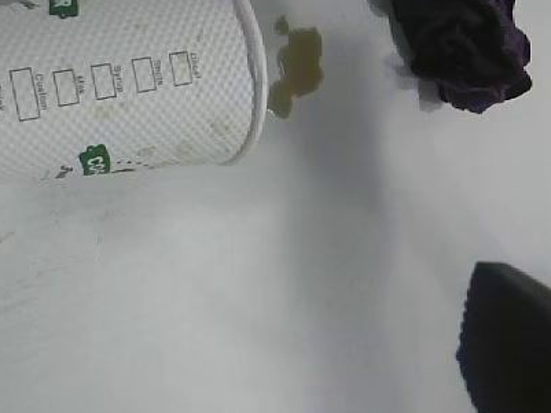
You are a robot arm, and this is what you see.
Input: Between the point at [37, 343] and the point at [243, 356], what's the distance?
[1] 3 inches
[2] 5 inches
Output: 2
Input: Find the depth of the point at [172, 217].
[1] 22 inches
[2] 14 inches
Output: 2
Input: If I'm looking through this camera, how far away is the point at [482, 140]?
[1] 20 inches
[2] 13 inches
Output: 1
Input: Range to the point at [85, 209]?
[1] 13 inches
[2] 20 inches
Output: 1
